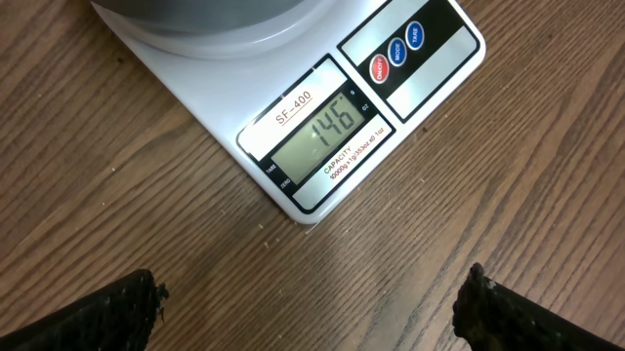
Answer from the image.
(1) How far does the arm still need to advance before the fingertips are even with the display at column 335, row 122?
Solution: The display at column 335, row 122 is 93 mm ahead.
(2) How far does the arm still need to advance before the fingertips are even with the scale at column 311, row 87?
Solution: The scale at column 311, row 87 is 99 mm ahead.
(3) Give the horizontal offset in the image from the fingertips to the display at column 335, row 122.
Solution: 12 mm to the right.
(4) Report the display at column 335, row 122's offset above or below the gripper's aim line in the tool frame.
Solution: Move 24 mm up.
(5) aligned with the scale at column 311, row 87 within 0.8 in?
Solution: nope
